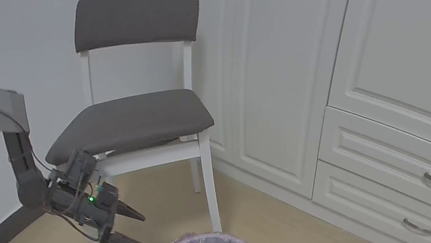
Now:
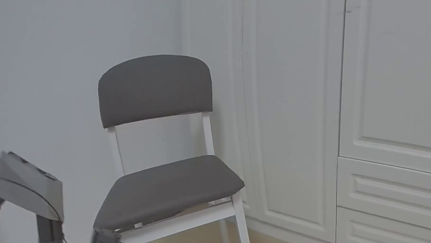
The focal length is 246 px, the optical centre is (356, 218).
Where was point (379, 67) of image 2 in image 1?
[387, 15]
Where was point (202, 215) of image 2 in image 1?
[168, 152]
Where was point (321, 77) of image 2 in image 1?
[321, 16]
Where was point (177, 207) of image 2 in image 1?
[140, 141]
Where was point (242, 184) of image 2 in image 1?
[212, 122]
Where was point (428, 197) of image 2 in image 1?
[417, 164]
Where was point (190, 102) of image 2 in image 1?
[172, 29]
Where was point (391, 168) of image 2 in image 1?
[382, 127]
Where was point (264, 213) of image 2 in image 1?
[240, 158]
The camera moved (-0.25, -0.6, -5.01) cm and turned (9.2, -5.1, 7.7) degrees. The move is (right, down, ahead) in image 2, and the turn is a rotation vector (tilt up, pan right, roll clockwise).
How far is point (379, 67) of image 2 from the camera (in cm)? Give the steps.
Match in image 1: (387, 15)
Lens distortion: too large to triangulate
Estimated depth ≈ 62.3 cm
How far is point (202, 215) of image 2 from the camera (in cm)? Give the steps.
Match in image 1: (168, 152)
Lens distortion: too large to triangulate
Estimated depth ≈ 55.3 cm
